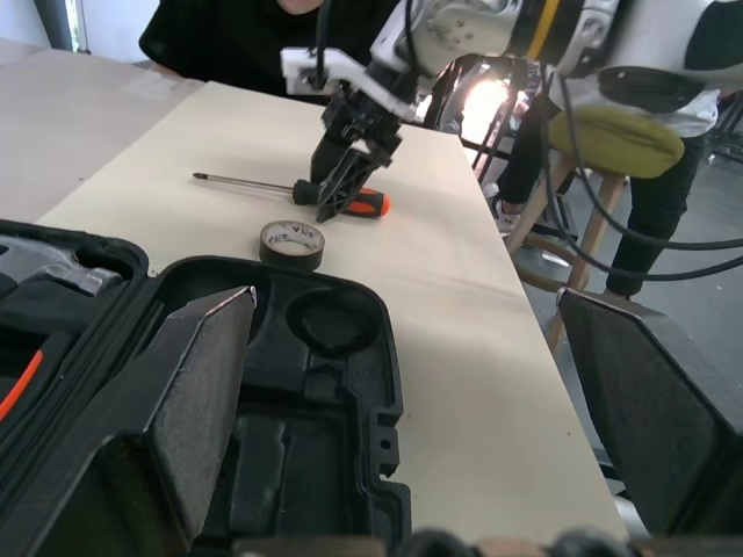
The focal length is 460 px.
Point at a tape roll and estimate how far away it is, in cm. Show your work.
Location: (291, 240)
Edge pixels: (258, 239), (323, 249)
Size in the image = sqrt((323 - 258)^2 + (249 - 239)^2) = 66 px
Physical size ≈ 4.7 cm
Depth = focal length * physical size / size in the image = 460 * 4.7 / 66 = 32.8 cm
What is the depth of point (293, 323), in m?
0.27
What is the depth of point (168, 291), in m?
0.27
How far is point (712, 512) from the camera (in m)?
0.06
